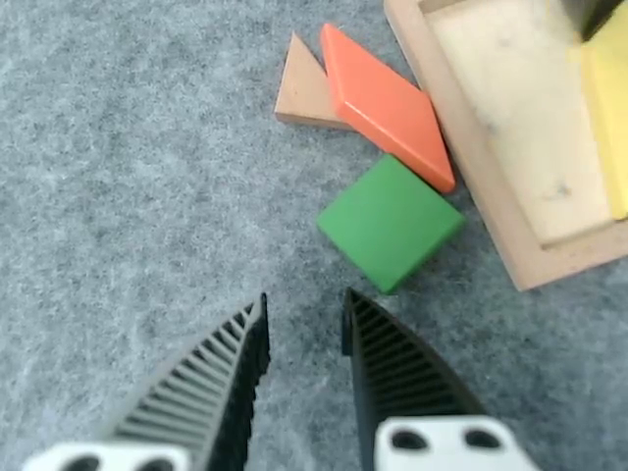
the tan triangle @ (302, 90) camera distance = 15.8 cm
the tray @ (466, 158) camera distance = 14.2 cm
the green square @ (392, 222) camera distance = 13.6 cm
